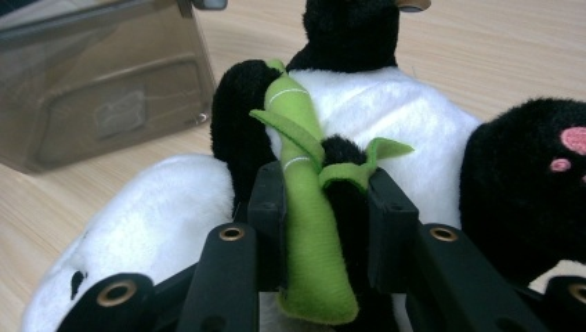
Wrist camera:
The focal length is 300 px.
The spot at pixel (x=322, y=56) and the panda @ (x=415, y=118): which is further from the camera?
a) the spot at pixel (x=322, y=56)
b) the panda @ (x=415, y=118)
a
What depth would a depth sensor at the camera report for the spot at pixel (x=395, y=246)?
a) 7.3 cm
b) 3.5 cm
a
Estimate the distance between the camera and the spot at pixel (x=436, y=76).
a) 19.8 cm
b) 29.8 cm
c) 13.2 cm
b
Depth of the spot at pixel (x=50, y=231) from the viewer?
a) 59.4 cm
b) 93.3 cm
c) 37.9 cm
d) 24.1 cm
d
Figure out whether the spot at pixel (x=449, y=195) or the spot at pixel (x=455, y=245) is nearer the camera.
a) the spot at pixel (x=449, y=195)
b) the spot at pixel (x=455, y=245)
b
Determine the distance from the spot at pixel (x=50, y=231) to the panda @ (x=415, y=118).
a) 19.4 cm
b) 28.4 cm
b
